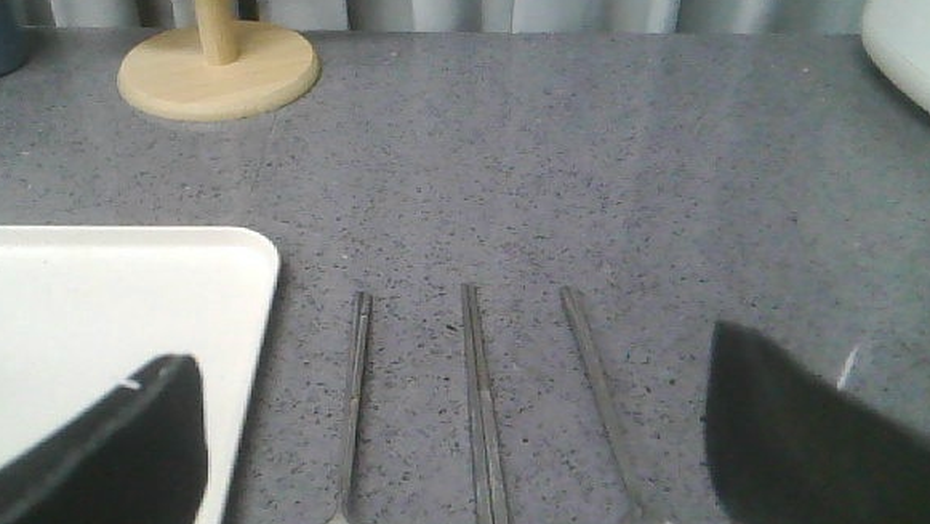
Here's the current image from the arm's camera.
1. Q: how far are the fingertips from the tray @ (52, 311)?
Measured from the fingertips, the tray @ (52, 311) is 0.352 m away.
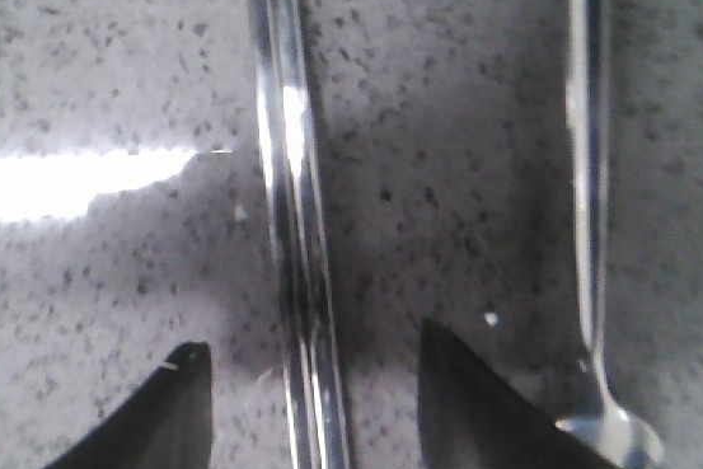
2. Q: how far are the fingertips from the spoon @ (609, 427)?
Measured from the fingertips, the spoon @ (609, 427) is 0.073 m away.
